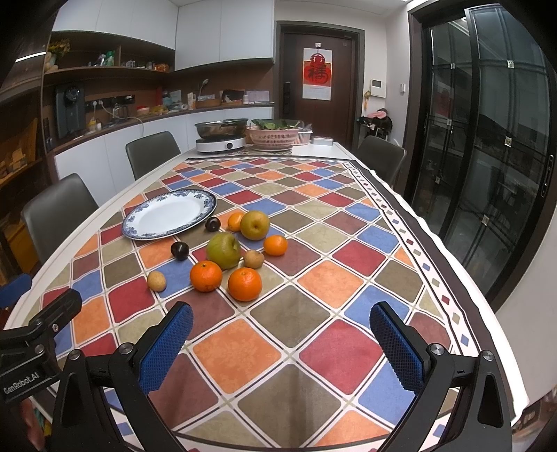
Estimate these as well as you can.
Prompt: ok so point (308,63) and the fruits @ (226,250), which one is further away from the camera in this shot
Response: The farther one is point (308,63).

Prompt: Please tell me the depth of point (199,279) as seen from the camera. (in meters)
Response: Somewhere near 0.239 m.

Prompt: How far does the camera sit from point (283,167)? (in meters)
Response: Its depth is about 0.696 m.

Prompt: What's the distance to point (299,293) from the camera position? (in meters)
Response: Approximately 0.258 m.

Prompt: Between point (173,392) and point (289,156), which is at greater depth?
Response: Point (289,156).

Prompt: If you stretched a string from the fruits @ (226,250) straight to point (130,290), how long would it be? (in meters)
Response: That's roughly 0.158 m.

Prompt: How long would a straight line from point (289,156) to point (199,279) be? (in meters)
Response: That's roughly 0.730 m.

Prompt: How far away from the viewer does point (130,290) sit? (in meters)
Response: I'd say 0.245 m.

